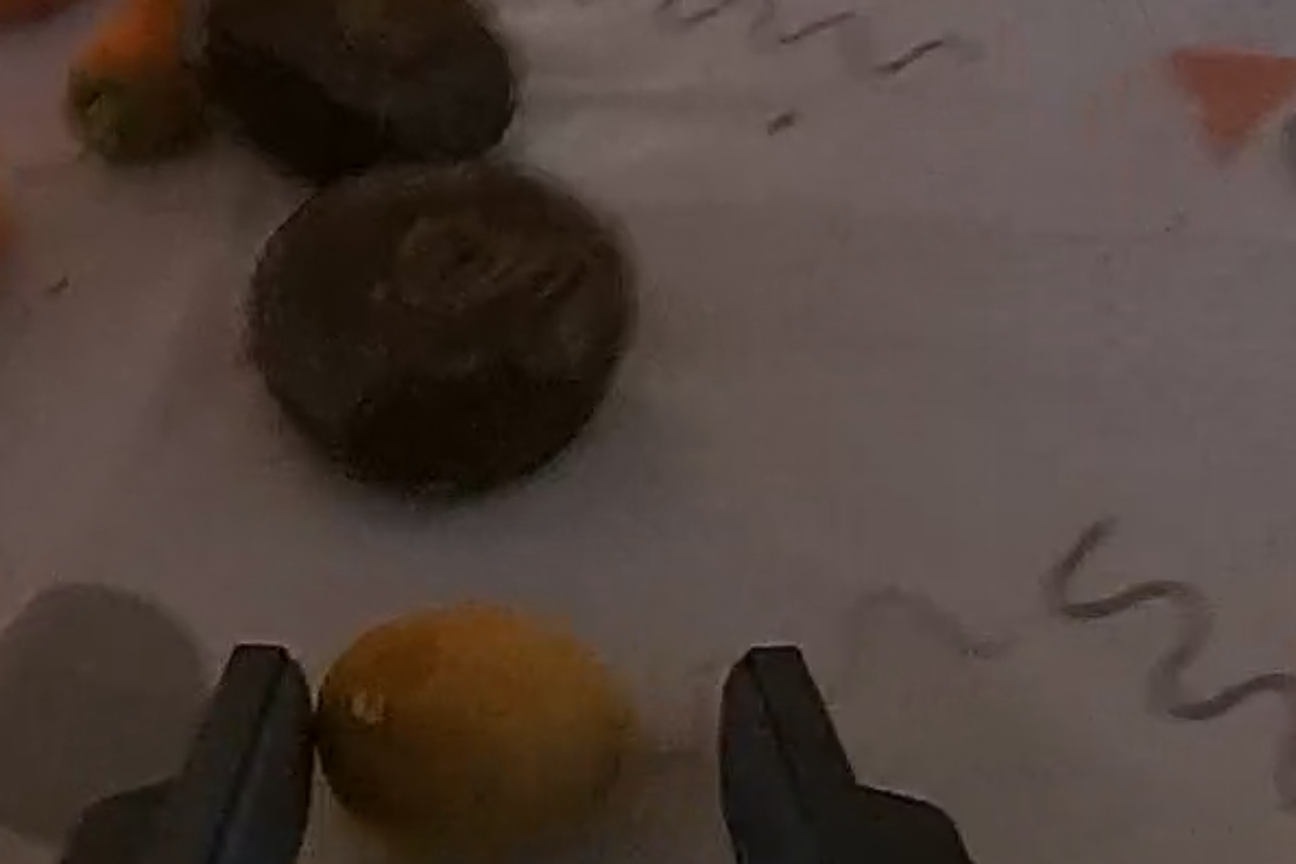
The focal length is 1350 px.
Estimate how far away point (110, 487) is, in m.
0.16
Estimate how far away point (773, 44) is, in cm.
20.1
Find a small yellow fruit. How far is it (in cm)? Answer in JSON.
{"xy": [474, 725], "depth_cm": 11.0}
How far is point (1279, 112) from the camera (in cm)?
17.7
